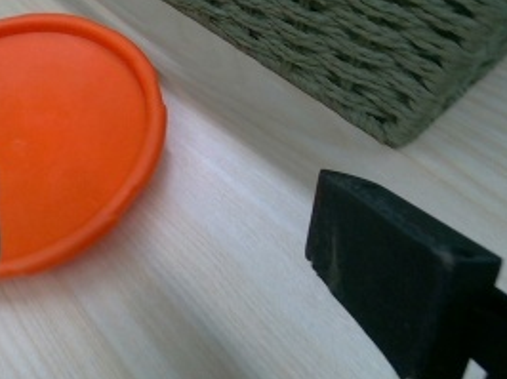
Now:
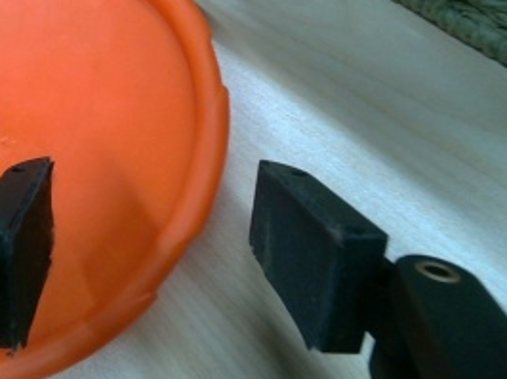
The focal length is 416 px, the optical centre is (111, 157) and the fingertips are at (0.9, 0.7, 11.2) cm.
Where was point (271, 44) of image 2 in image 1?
[196, 90]
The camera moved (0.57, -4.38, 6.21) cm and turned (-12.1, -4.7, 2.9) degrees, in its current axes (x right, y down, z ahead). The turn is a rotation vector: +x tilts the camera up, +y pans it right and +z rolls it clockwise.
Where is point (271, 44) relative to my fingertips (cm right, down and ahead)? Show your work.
In image 1: (196, 90)
Lens distortion: small
With the camera's turn undone = (196, 90) rotated by (12.1, 4.7, -2.9) degrees = (233, -13)
Disparity in y = -13 - 44 = -57 px
Pixels from centre = -13 - 157 = -170 px
Depth = (focal length * move down - pixels from centre * move ahead) / disparity = (416 * (-4.38) - (-170) * 6.21) / (-57) = (-1822.08 - (-1055.7)) / (-57) = -766.38 / (-57) = 13.4 cm
Right of the camera = (x - centre x) * depth / focal length = (271 - 111) * 13.4 / 416 = 5.2 cm
Down from the camera = (y - centre y) * depth / focal length = (44 - 157) * 13.4 / 416 = -3.6 cm
From the fingertips = (right, down, depth) - fingertips = (5.2, -3.6, 13.4) - (0.9, 0.7, 11.2) = (4.3, -4.3, 2.2) cm
Between the fingers? no
